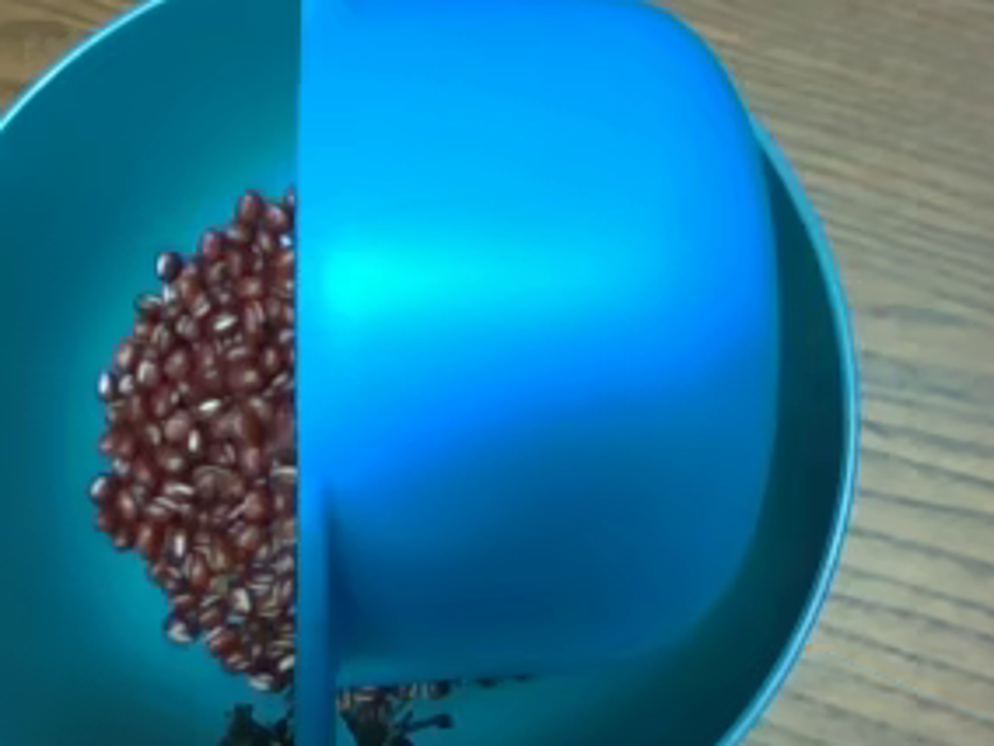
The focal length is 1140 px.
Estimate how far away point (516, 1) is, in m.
0.121
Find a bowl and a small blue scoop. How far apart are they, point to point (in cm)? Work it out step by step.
Bowl: at (120, 155), depth: about 23.6 cm
Small blue scoop: at (540, 257), depth: about 10.3 cm
Gap across the image: about 7.3 cm
Depth gap = 23.6 - 10.3 = 13.3 cm
Distance = sqrt(gap across the image^2 + depth gap^2) = sqrt(7.3^2 + 13.3^2) = 15.2 cm
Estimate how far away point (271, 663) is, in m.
0.235
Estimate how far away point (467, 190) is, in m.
0.104
